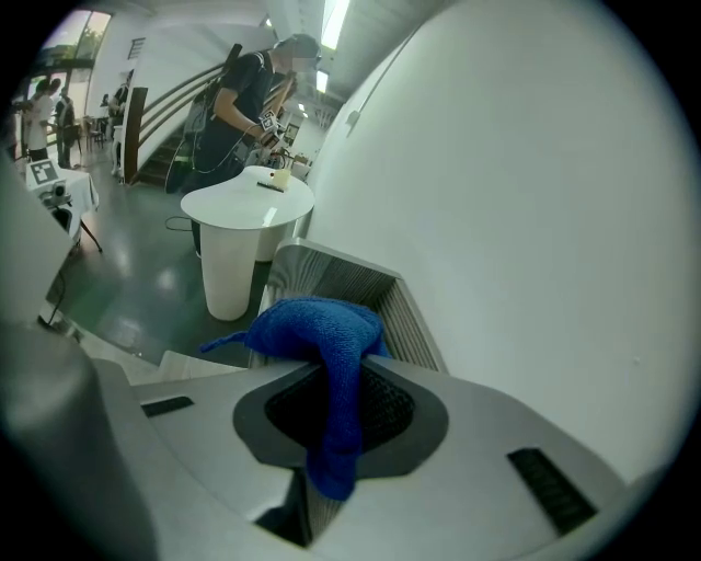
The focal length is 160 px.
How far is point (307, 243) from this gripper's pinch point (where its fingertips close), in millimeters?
92

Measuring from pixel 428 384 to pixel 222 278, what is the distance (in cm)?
94.8

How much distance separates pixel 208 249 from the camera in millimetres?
618

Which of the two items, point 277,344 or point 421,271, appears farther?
point 421,271

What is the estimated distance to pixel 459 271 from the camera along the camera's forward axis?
13.4cm

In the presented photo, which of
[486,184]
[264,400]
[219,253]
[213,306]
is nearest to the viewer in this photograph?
[264,400]

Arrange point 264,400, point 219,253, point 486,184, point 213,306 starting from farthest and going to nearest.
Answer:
1. point 213,306
2. point 219,253
3. point 486,184
4. point 264,400

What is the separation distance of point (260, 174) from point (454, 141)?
4.244ft

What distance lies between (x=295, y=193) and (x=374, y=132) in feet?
2.450

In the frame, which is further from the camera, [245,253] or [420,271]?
[245,253]

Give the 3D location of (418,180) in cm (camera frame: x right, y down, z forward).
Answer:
(10.4, -14.0, 21.3)

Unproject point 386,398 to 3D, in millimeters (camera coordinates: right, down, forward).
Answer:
(19, 62, 71)

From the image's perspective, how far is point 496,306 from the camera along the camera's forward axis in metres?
0.098

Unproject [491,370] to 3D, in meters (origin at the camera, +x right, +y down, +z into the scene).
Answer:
(0.102, 0.068, 0.086)

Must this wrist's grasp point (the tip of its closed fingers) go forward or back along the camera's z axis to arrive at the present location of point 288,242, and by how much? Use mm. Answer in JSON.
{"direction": "forward", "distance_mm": 30}

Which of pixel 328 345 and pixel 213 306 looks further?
pixel 213 306

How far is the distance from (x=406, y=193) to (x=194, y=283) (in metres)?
1.435

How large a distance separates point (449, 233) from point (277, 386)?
187 mm

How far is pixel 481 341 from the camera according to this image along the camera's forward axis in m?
0.100

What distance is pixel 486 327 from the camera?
3.95 inches

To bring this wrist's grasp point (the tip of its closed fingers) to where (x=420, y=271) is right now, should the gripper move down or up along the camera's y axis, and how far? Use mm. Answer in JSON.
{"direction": "up", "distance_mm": 57}

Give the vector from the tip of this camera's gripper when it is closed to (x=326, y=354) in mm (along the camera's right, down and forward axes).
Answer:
(-5, -7, -16)

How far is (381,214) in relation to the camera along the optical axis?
0.920 ft

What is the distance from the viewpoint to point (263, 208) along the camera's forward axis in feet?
2.353

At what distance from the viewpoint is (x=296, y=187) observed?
114.4 centimetres

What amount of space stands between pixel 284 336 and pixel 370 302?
0.118m

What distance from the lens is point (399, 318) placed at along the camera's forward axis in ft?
0.518
